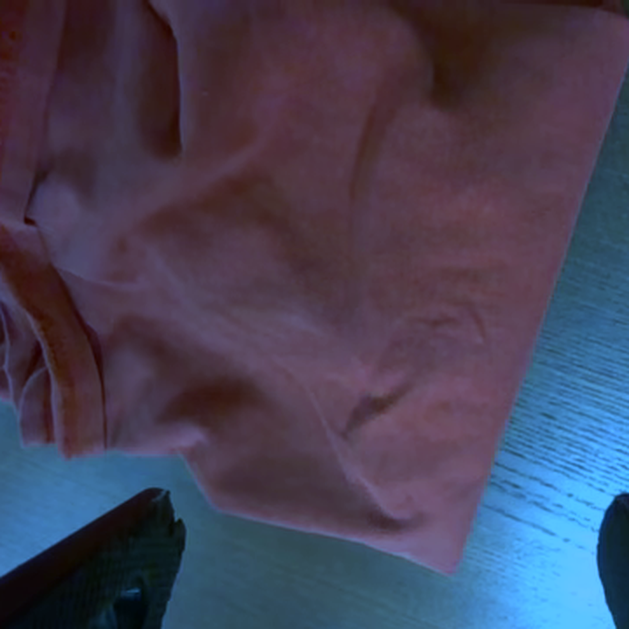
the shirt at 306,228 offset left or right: 2.3 centimetres left.
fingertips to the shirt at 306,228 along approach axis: 8.0 centimetres.
